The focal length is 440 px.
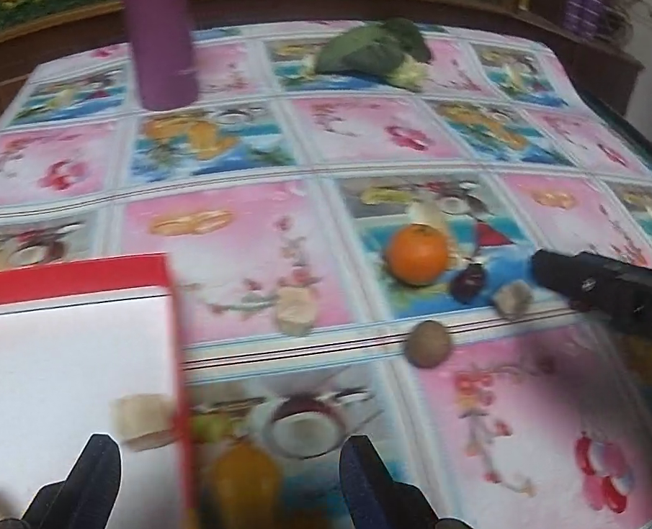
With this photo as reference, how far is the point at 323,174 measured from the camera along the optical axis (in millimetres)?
324

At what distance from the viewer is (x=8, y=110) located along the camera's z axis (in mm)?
393

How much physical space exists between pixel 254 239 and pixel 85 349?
0.395ft

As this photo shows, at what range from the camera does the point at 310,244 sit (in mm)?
270

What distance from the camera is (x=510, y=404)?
20.2cm

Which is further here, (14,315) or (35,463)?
(14,315)

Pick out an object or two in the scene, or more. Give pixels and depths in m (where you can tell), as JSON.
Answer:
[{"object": "tablecloth", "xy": [488, 417], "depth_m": 0.196}, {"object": "red tray", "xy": [171, 356]}, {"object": "pale chunk", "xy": [143, 420], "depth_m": 0.150}]

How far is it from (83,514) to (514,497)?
0.17 meters

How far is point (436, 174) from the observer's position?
0.34 meters

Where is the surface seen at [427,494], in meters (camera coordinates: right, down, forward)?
(0.047, 0.094, 0.166)

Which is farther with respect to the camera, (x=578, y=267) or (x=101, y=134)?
(x=101, y=134)

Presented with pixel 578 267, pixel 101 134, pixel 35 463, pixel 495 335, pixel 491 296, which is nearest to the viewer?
pixel 35 463

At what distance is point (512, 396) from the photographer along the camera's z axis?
0.21m

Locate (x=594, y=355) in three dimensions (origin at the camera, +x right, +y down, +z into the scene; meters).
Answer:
(0.166, 0.046, 0.231)

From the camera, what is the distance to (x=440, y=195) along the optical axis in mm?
321

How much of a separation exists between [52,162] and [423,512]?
0.38m

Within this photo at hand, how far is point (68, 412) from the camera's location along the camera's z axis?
0.17m

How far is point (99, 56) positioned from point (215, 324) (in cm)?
47.8
